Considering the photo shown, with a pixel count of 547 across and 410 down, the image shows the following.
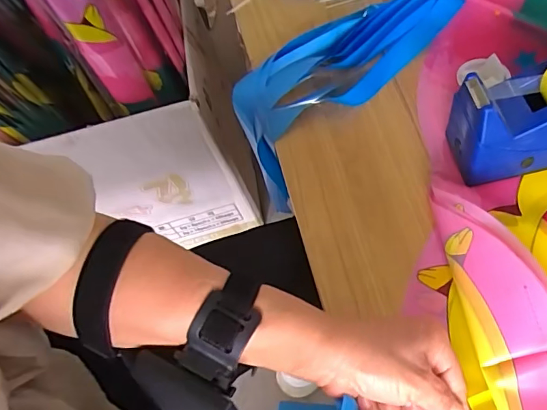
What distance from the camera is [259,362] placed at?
31.7 cm

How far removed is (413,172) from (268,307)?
0.739 ft

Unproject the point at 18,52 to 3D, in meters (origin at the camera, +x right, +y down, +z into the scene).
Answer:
(-0.453, -0.283, 0.947)

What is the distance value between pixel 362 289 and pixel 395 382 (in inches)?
4.66

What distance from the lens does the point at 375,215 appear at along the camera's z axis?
0.429 metres

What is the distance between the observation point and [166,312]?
0.987 ft

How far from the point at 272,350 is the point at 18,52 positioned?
87.5cm

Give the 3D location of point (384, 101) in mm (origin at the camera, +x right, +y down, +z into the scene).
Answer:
(126, -115, 495)

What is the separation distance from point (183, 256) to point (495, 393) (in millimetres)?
240

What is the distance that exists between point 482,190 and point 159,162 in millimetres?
572

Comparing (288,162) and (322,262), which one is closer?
(322,262)

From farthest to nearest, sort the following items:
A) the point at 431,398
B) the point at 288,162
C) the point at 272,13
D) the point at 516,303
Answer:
the point at 272,13 > the point at 288,162 > the point at 516,303 > the point at 431,398

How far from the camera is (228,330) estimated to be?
29.2cm

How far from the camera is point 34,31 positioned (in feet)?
2.807

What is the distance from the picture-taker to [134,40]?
30.88 inches

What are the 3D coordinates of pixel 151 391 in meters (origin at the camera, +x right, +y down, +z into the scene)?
(-0.071, 0.116, 0.315)

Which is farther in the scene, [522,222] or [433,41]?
[433,41]

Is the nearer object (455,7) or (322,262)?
(322,262)

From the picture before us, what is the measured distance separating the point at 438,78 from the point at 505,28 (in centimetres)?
9.7

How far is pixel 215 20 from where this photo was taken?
106.9cm

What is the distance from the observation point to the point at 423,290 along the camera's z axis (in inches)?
14.86

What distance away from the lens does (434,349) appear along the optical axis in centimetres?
29.4

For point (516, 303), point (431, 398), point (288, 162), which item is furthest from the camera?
point (288, 162)
